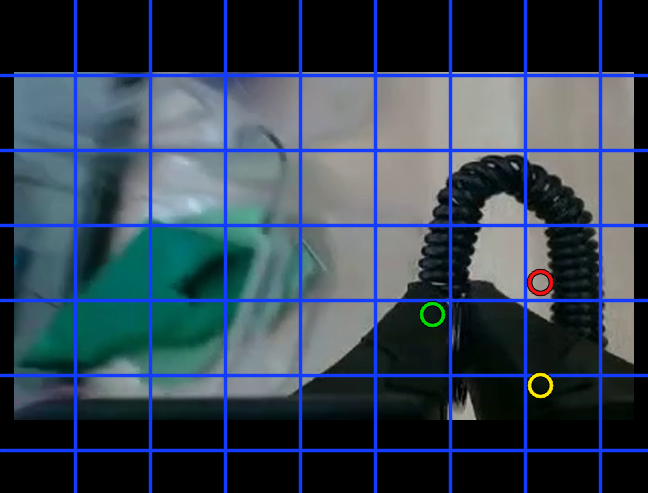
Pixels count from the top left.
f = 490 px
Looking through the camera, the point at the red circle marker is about 20 cm away.
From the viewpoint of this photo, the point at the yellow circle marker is 6 cm away.
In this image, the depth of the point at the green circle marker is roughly 8 cm.
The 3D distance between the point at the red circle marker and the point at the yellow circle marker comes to 16 cm.
